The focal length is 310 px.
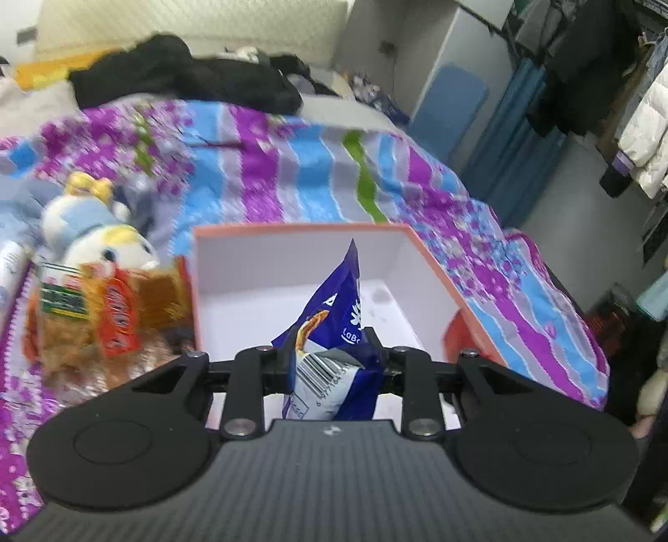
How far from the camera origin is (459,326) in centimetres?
37.1

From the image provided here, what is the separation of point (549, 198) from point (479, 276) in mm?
1788

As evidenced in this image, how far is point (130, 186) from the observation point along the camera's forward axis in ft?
1.337

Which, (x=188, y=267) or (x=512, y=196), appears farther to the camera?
(x=512, y=196)

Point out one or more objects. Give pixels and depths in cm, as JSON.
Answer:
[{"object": "striped purple-and-blue bedspread", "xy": [292, 166], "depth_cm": 60.8}, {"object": "orange-rimmed white box", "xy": [300, 227], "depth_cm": 39.7}, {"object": "plush toy", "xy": [96, 233], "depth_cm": 28.5}, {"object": "blue snack bag", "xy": [334, 329], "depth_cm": 13.2}]

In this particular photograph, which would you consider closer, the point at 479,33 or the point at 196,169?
the point at 196,169

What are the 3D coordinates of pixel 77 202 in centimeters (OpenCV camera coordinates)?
(-33.4, -7.8, 30.1)

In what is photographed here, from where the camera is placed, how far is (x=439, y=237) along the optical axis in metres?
0.646

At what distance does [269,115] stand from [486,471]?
2.209 feet

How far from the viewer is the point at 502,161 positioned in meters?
1.963

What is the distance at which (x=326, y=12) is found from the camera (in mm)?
1395

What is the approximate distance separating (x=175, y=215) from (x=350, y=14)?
1759 mm

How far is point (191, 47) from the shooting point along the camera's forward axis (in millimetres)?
1263

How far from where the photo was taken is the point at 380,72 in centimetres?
182.4

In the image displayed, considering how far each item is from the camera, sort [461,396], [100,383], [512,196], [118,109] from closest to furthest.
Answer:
[461,396]
[100,383]
[118,109]
[512,196]

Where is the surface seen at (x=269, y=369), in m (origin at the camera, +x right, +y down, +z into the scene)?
(-0.021, 0.035, 0.097)

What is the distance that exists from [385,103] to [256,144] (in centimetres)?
148.6

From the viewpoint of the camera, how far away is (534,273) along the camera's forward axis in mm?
641
